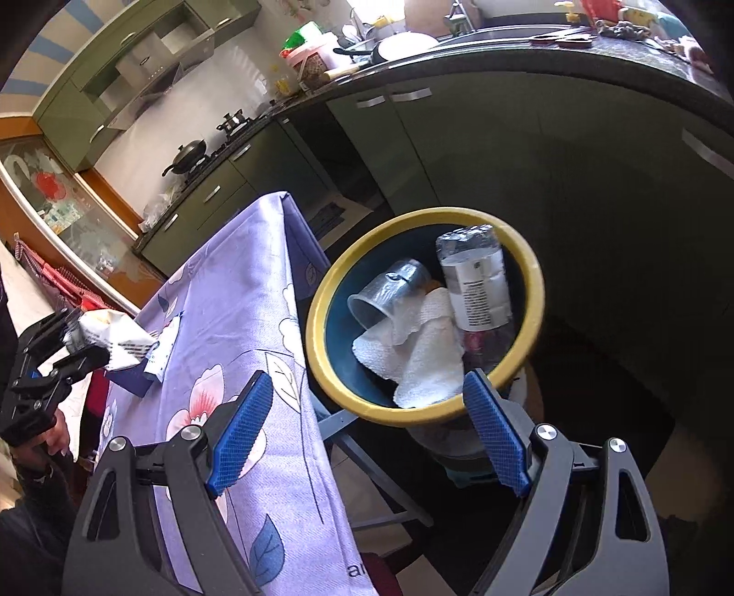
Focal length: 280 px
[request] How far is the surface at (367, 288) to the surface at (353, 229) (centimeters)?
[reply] 134.5 centimeters or so.
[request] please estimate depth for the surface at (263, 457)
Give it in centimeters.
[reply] 17.9 centimeters.
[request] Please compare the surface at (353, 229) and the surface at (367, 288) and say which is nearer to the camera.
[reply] The surface at (367, 288), I think.
